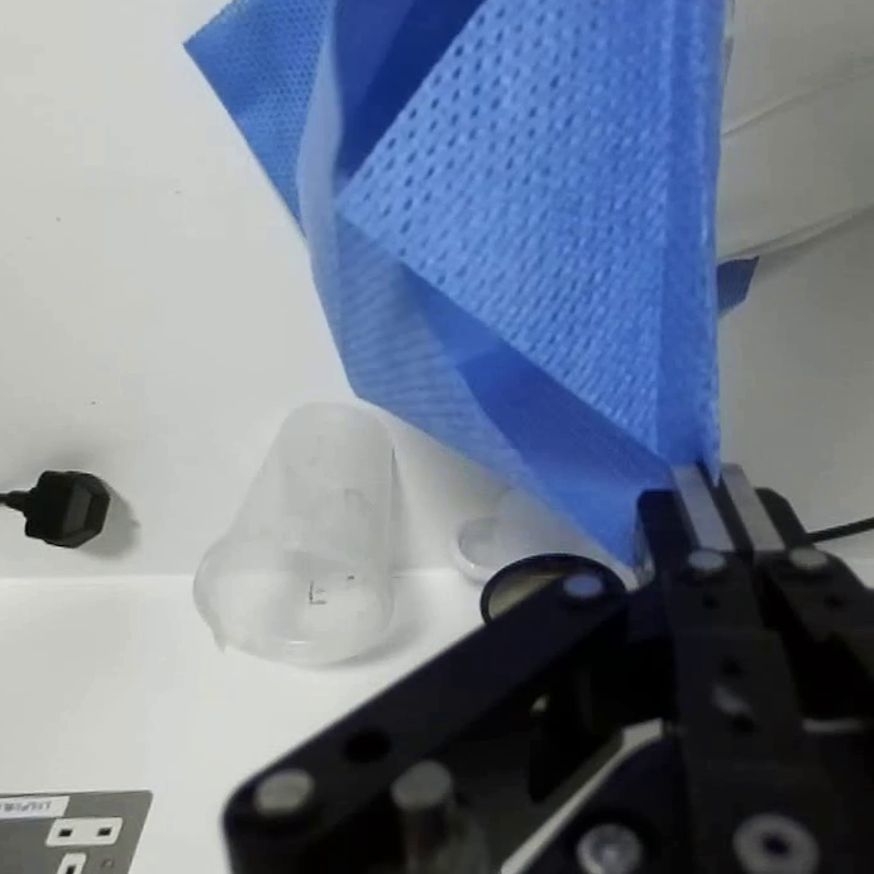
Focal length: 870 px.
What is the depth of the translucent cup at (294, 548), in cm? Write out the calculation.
Actual span ~ 14.8 cm
Edge pixels: (294, 411), (294, 662)
Apparent span = 662 - 411 = 251 px
Depth = focal length * actual span / apparent span = 870 * 14.8 / 251 = 51.3 cm
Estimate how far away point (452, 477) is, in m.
0.57
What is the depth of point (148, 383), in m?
0.52
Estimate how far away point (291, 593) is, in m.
0.49
